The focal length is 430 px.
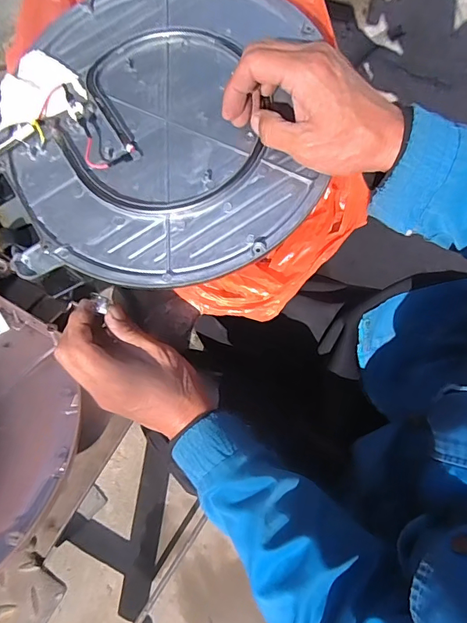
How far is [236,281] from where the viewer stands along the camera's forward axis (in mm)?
417

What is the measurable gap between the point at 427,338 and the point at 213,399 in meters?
0.276

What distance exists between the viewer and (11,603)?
1.291 feet

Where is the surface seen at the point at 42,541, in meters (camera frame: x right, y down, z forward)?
(-0.181, 0.220, 0.408)

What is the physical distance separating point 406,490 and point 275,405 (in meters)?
0.178

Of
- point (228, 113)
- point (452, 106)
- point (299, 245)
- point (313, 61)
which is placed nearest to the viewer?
point (313, 61)

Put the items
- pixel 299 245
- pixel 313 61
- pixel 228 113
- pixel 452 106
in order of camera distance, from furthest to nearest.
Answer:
pixel 452 106 → pixel 299 245 → pixel 228 113 → pixel 313 61

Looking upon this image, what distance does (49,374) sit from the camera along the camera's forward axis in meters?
0.426

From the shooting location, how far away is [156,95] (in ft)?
1.415

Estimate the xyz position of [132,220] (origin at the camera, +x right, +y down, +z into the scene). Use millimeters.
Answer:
(-86, -77, 396)

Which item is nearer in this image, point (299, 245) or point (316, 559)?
point (316, 559)

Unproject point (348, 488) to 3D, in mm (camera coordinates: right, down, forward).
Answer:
(127, 196, 453)

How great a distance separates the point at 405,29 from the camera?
139.3cm

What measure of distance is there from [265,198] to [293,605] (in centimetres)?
33.6

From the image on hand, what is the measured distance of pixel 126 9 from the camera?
1.528 feet

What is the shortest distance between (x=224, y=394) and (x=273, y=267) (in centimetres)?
19.1

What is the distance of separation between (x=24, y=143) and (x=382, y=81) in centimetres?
127.7

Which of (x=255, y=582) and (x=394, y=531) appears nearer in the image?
(x=255, y=582)

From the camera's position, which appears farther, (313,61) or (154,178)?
(154,178)

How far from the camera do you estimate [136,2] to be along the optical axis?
1.531ft

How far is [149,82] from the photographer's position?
436 millimetres

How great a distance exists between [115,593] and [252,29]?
118.4cm

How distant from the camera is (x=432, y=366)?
19.93 inches
